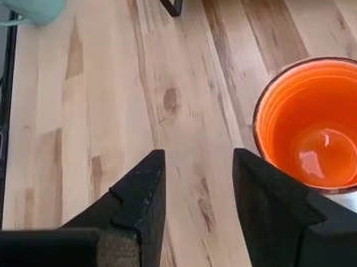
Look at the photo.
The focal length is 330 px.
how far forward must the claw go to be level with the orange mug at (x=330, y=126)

151 millimeters

